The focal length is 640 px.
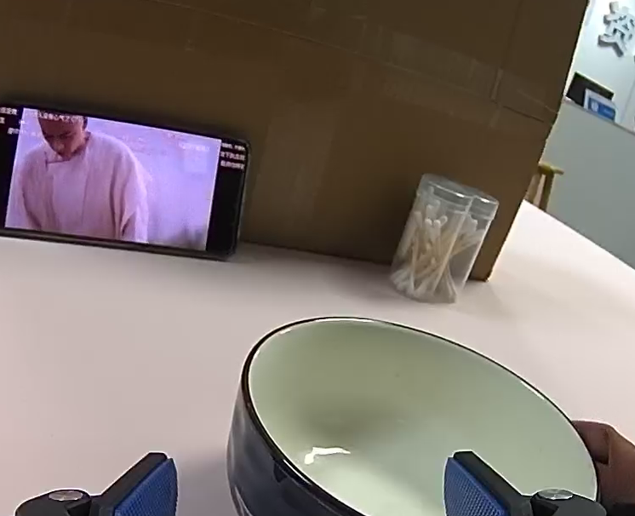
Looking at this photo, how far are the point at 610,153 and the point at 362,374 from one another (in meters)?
3.362

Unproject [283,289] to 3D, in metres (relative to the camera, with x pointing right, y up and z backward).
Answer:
(-0.020, -0.019, -0.382)

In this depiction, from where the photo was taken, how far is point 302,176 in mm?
428

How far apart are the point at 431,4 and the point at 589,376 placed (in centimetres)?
27.5

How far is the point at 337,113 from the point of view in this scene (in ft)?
1.365

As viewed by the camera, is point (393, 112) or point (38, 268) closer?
point (38, 268)

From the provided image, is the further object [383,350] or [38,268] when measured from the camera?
[38,268]

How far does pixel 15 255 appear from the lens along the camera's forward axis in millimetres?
316

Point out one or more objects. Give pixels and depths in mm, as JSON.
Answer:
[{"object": "bowl", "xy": [397, 448], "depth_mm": 204}]

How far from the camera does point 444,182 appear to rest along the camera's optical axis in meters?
0.444

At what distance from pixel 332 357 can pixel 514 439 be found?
0.215 feet

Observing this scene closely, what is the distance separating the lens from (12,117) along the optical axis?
33.2cm

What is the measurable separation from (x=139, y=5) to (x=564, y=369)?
35.5 centimetres

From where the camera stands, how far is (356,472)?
19.6cm

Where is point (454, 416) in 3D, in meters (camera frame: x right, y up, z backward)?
(0.046, -0.053, -0.205)

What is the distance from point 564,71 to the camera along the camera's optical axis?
0.461 metres

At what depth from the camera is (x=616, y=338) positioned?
1.640ft

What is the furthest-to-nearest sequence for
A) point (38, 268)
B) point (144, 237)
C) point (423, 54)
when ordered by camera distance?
point (423, 54) > point (144, 237) > point (38, 268)
